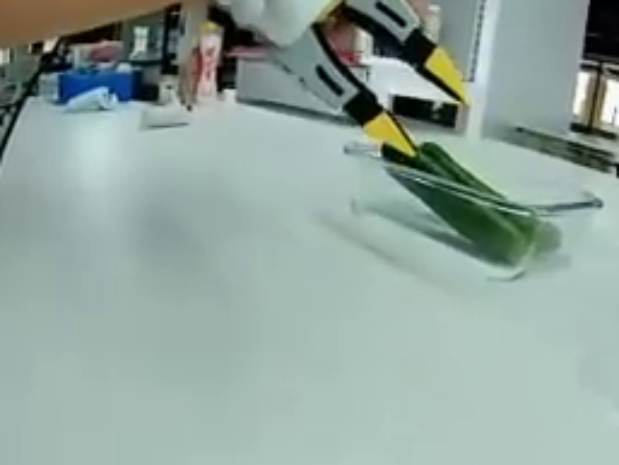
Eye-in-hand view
**Report the depth value at the cucumbers at pixel <480, 208>. Round it.**
32 cm

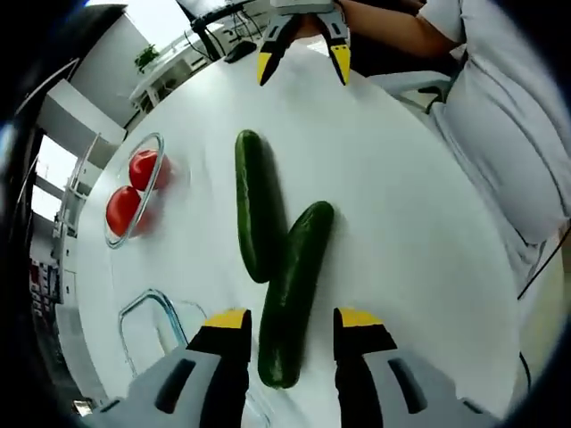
**Report the depth value at the white bench at pixel <410, 233>. Round it.**
13 cm

